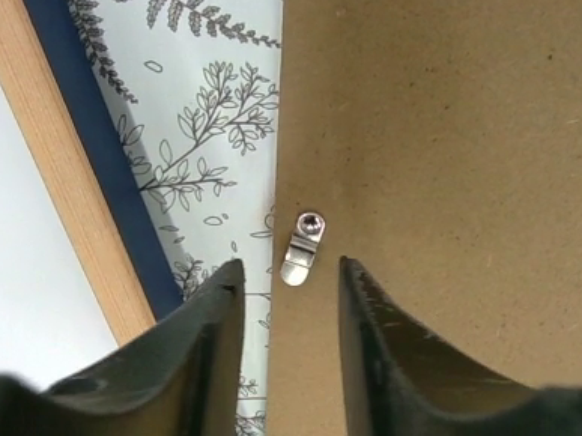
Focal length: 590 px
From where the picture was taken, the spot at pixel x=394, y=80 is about 147 mm away.
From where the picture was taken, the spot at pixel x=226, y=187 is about 167 mm away.
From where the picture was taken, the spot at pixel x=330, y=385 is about 190 mm away.
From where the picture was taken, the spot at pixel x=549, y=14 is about 135 mm away.
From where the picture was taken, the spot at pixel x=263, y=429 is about 201 mm away.
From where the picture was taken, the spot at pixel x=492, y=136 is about 149 mm away.
